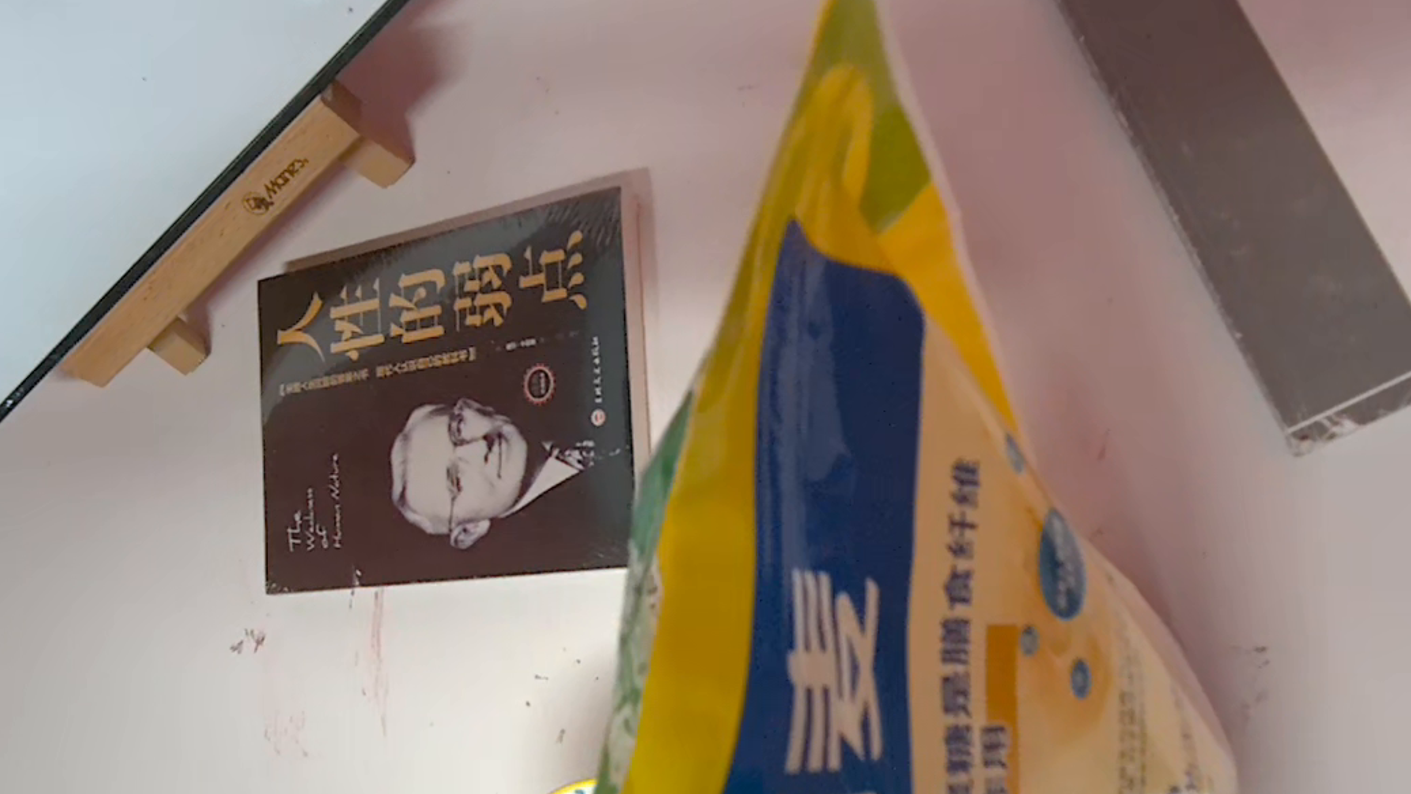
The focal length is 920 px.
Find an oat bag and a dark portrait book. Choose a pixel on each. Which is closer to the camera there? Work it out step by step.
Oat bag: pixel (920, 772), depth ≈ 10.6 cm
Dark portrait book: pixel (450, 358), depth ≈ 40.6 cm
Compare the depths: 10.6 < 40.6
Closer: oat bag
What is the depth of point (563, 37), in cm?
40.5
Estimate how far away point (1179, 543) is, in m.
0.302
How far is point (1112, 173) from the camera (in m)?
0.315
